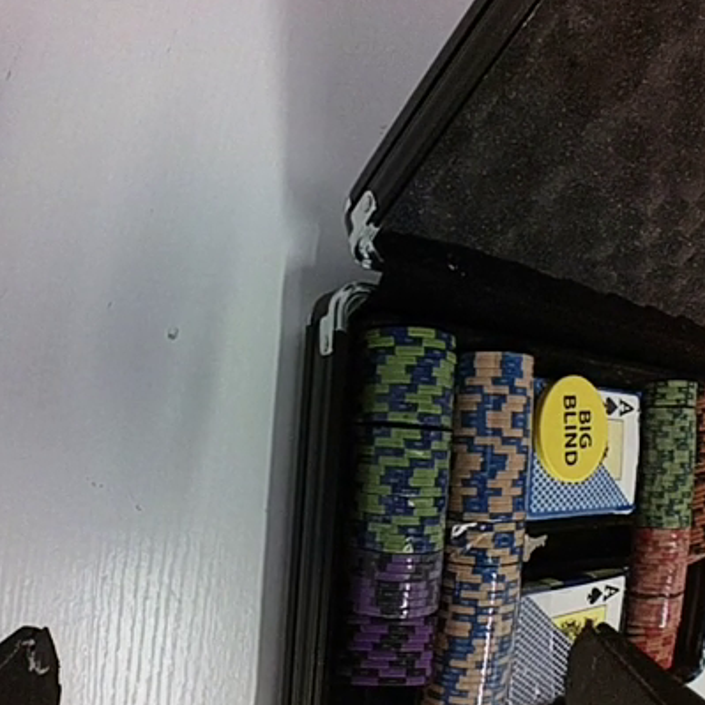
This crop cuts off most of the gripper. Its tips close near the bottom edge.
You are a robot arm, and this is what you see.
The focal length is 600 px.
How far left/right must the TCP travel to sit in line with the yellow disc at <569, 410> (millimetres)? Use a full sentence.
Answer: Lining my fingers up with the yellow disc at <569, 410> takes a sideways move of 118 millimetres right.
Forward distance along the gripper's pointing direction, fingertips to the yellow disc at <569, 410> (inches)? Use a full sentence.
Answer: The approach depth from the fingertips to the yellow disc at <569, 410> is about 6.5 inches.
